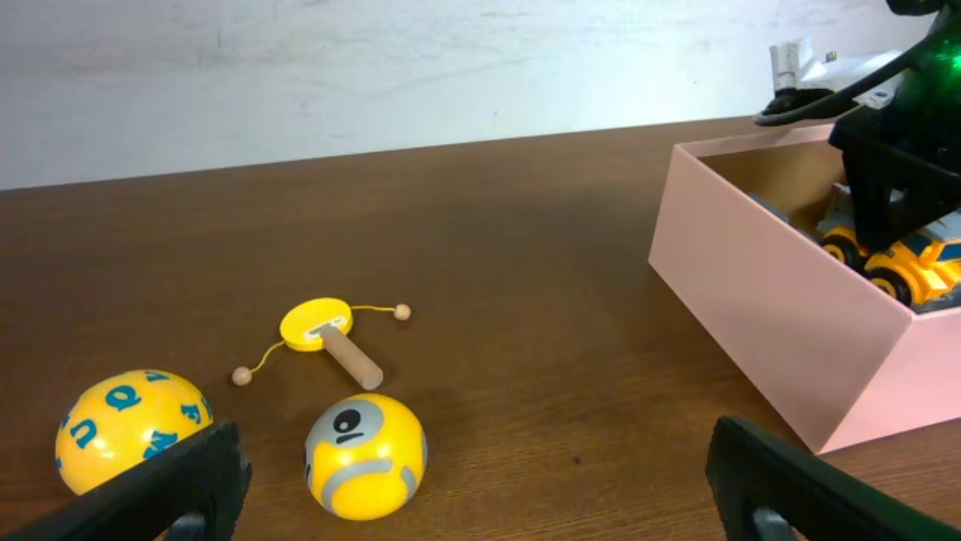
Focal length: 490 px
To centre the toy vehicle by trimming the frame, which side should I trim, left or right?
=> left
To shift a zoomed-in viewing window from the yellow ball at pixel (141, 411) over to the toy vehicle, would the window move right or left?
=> right
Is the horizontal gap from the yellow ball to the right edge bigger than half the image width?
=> yes
